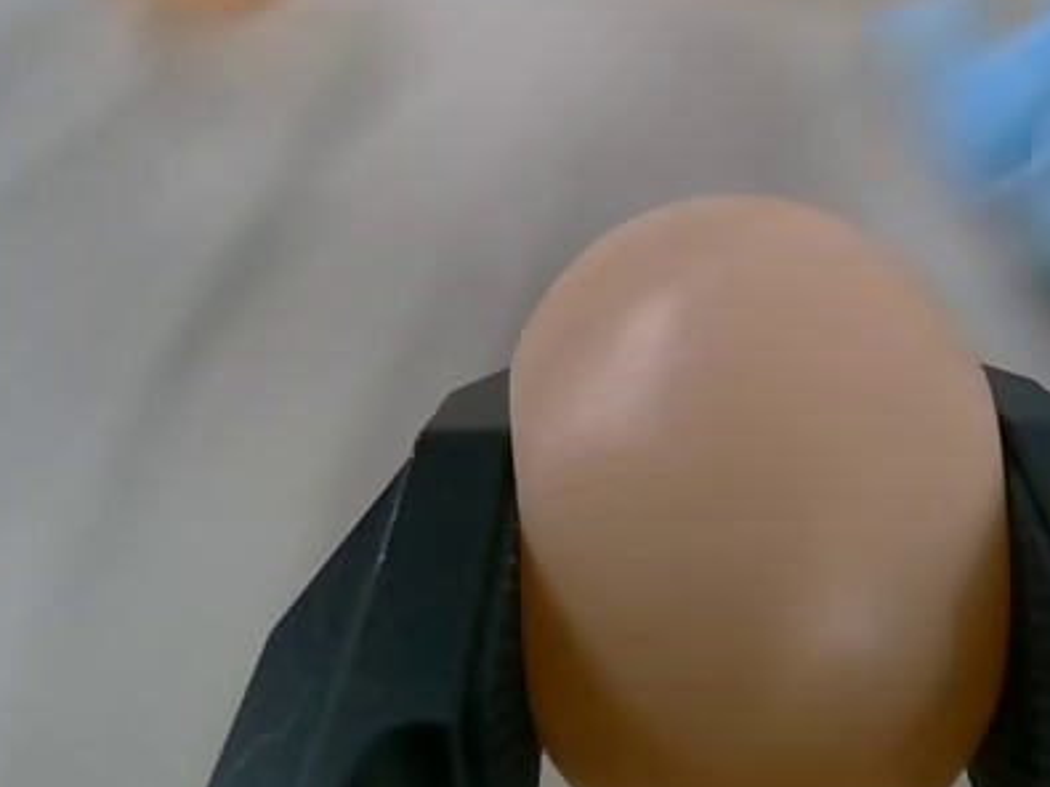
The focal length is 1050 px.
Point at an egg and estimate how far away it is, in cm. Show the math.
Position in the image: (758, 535)
Edge pixels: (522, 557), (1005, 526)
Apparent size = √((1005 - 522)² + (557 - 526)²) = 484 px
True size ≈ 3.2 cm
Depth = focal length · true size / apparent size = 1050 · 3.2 / 484 = 6.9 cm
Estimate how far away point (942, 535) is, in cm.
6.8
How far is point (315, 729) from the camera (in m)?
0.057
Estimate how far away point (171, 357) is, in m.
0.156
